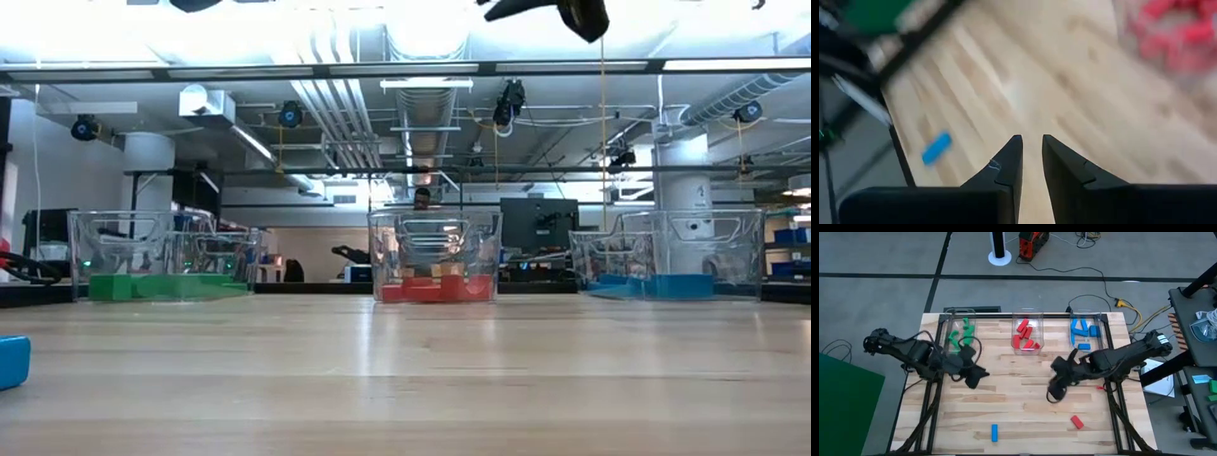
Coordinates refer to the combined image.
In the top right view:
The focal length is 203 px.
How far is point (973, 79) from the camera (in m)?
0.457
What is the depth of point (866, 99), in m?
0.514
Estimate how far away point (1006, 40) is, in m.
0.450
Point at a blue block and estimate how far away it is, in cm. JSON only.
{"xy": [937, 149], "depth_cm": 42.6}
